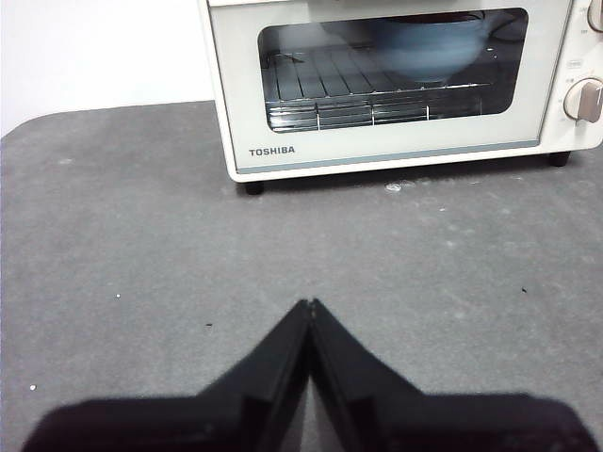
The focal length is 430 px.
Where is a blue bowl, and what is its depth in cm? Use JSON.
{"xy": [424, 52], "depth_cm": 35.8}
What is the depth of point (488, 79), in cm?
37.6
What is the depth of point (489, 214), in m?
0.383
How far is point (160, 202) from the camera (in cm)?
42.9
